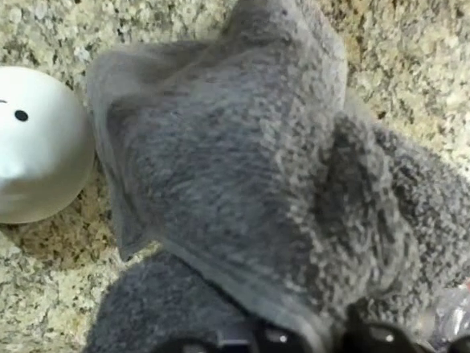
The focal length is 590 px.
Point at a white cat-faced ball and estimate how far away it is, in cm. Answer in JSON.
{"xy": [9, 145], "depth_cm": 37.2}
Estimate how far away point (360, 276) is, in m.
0.140
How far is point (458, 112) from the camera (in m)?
0.517
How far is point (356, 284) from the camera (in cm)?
14.0
